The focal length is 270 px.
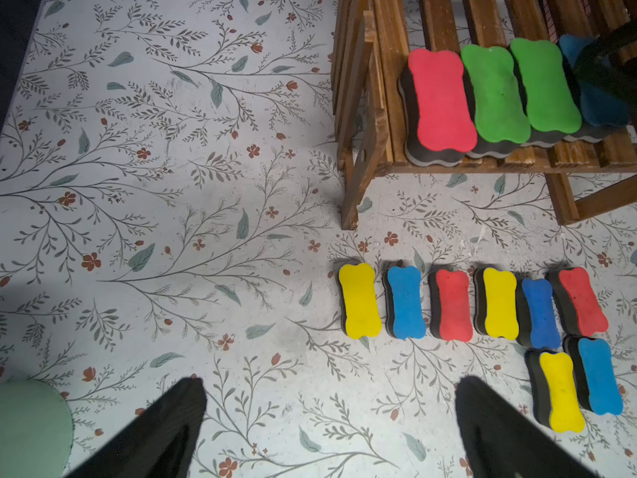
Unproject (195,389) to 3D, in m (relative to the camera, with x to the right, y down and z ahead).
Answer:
(-0.042, 0.048, 0.093)

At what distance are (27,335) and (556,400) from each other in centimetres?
52.9

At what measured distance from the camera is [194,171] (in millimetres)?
323

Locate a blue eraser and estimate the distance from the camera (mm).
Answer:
(599, 110), 170 mm

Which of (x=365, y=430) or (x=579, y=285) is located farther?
(x=579, y=285)

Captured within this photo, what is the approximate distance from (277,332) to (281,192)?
0.489 feet

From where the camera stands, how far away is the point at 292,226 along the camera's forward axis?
0.313 meters

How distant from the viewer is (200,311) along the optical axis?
28.5 centimetres

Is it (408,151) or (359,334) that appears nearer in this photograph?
(408,151)

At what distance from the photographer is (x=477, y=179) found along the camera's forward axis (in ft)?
1.128

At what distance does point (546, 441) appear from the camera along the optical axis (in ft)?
0.210

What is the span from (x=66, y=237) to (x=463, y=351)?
0.446 m

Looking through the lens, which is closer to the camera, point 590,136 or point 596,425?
point 590,136

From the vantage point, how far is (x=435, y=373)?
283 millimetres

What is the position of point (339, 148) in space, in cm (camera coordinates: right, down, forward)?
(2.5, -10.1, 32.0)

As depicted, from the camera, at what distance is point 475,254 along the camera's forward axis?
0.319m

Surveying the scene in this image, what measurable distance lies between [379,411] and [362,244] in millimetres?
164

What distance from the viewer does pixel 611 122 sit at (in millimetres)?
170
